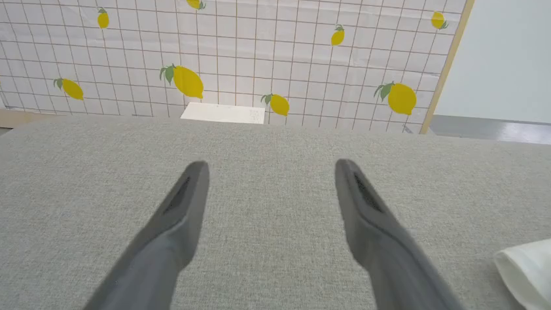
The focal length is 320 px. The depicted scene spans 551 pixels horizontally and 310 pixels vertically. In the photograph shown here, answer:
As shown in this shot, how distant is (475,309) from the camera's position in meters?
0.201

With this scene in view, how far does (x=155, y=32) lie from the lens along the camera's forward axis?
0.770m

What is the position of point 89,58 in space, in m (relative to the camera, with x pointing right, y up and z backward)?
(-0.484, 0.251, -0.805)

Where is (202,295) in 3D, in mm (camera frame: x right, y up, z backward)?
(-45, -86, -197)

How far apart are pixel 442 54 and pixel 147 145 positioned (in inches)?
29.26

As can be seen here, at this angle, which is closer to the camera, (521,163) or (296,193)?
(296,193)

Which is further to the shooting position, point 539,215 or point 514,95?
point 514,95

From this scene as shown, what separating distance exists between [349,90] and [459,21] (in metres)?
0.288

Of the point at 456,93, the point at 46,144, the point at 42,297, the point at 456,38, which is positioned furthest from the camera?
the point at 456,93

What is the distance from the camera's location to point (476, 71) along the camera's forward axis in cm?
99.3

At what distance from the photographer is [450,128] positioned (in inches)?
43.05

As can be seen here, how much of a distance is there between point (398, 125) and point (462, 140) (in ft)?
1.700

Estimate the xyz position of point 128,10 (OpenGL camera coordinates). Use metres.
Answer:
(-0.349, 0.345, -0.740)

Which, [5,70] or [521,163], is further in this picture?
[5,70]

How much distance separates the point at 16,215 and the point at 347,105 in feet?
2.516

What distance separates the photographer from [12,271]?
0.654ft

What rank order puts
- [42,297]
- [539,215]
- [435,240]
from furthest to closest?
[539,215] > [435,240] > [42,297]

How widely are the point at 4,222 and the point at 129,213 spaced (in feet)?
0.311

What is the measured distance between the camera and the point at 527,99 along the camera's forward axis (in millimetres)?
1046

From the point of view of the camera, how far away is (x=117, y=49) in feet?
2.601

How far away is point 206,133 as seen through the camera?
0.359 metres

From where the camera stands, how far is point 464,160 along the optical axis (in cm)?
34.7
